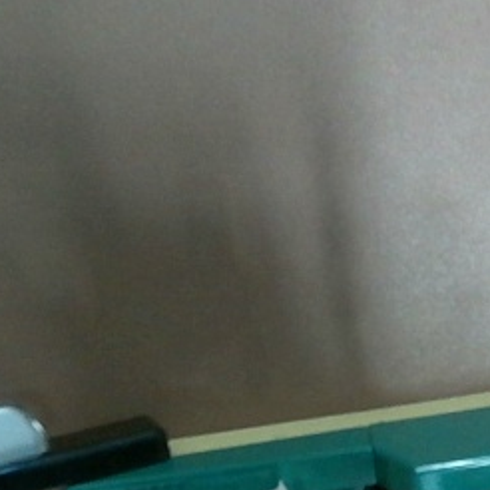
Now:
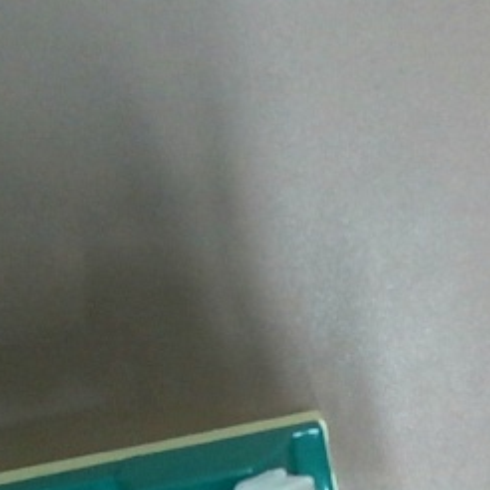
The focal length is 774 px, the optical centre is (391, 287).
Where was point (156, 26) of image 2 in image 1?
out of view
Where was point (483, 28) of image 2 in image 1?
out of view
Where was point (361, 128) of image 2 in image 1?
out of view
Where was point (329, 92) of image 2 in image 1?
out of view
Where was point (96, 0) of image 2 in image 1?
out of view
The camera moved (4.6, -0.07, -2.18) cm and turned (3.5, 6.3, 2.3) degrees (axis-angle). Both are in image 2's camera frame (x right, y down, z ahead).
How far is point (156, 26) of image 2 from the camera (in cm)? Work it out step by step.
In image 1: out of view, so can't triangulate
Estimated depth ~ 21.5 cm
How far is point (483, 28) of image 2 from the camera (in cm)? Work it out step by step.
In image 1: out of view, so can't triangulate
Estimated depth ~ 23.4 cm
